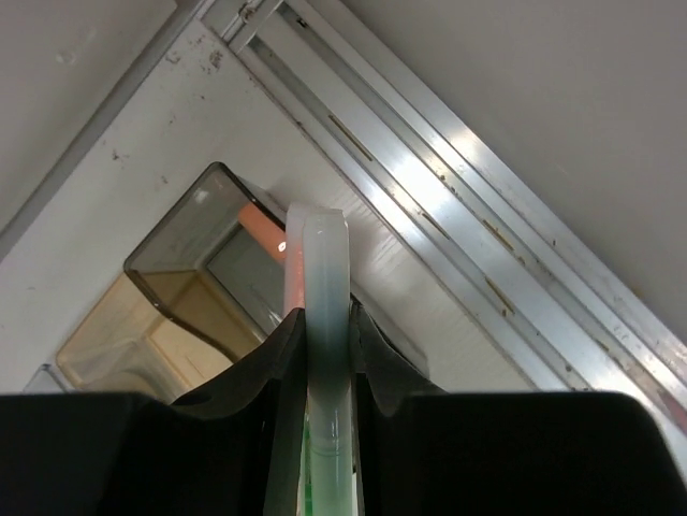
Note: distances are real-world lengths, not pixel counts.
Kindly provide the distance between pixel [160, 25] and pixel [133, 90]. 2.0 inches.
Kindly provide the distance between pixel [291, 232] and pixel [384, 128]. 4.4 inches.
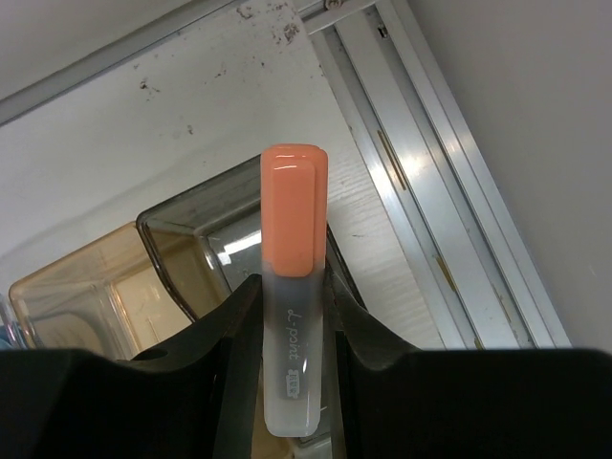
Kindly provide the distance between pixel [59, 44] and pixel [585, 64]. 12.1 inches.
Kindly provide the distance between pixel [575, 251] and pixel [258, 346]. 7.9 inches.
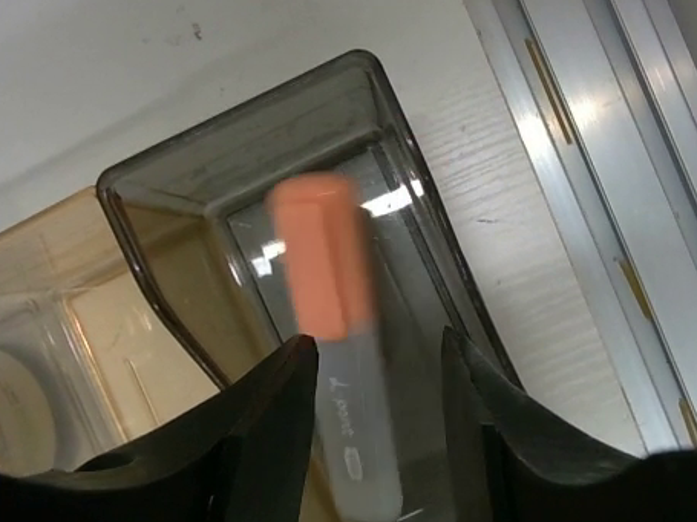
Kindly provide the distance between pixel [445, 68] and pixel [331, 51]. 1.6 inches.
Kindly provide the distance between pixel [74, 391] and pixel [691, 254]. 9.4 inches.
